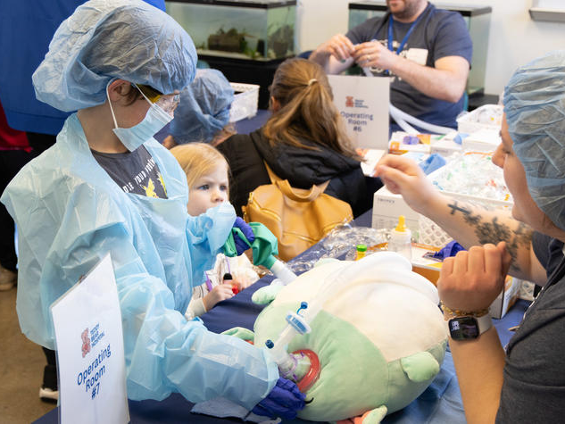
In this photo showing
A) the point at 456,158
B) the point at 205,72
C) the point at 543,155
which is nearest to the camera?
the point at 543,155

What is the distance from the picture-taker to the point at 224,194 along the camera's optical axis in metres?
2.10

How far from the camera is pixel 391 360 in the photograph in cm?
119

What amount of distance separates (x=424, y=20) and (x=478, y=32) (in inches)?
41.8

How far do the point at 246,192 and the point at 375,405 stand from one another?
144 centimetres

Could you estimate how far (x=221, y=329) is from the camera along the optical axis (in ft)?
4.90

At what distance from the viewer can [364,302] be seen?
1.24 meters

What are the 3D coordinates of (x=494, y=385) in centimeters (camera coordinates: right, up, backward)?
(34, -28, -102)

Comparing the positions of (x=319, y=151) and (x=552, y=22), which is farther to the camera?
(x=552, y=22)

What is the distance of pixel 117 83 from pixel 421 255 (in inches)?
38.5

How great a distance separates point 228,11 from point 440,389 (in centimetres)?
405

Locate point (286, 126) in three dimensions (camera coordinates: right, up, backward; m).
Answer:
(0.01, 0.34, -2.52)

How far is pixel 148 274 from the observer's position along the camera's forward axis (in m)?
1.18

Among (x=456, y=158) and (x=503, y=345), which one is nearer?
(x=503, y=345)

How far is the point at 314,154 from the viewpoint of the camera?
2.47 metres

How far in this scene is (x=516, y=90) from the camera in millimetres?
964

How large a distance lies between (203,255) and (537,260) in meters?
0.78

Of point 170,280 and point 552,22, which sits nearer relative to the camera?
point 170,280

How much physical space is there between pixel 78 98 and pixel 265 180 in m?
1.30

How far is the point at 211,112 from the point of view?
2.87 m

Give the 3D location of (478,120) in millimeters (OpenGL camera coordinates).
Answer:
(931, 436, -3045)

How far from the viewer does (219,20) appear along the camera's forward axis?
4868mm

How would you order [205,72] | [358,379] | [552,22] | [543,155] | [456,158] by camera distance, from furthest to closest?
[552,22] > [205,72] > [456,158] > [358,379] > [543,155]
